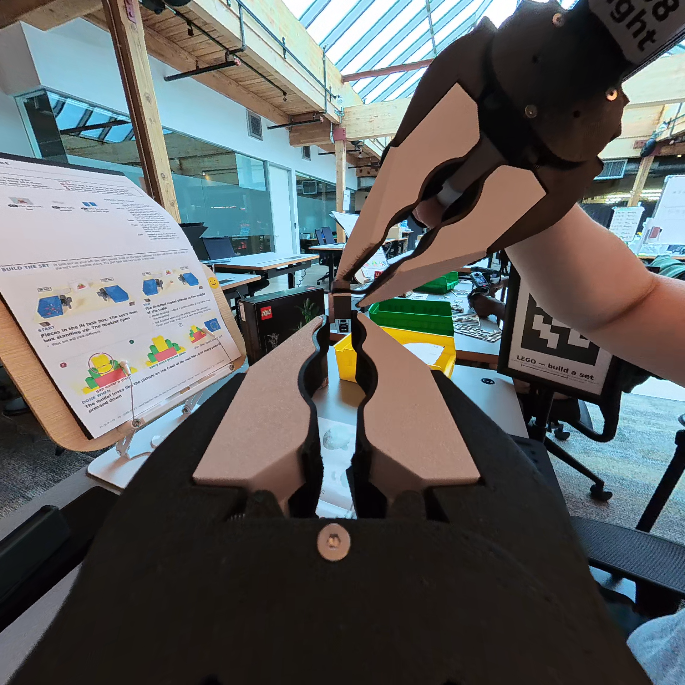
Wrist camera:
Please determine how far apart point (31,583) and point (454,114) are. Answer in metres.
~0.620 metres

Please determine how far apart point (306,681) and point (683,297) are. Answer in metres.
~0.407 metres

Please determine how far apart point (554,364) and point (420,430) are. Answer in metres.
~0.793 metres

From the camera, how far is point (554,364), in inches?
~27.4 inches

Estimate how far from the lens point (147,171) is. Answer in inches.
~106.7 inches

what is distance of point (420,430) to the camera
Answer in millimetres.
~75 millimetres

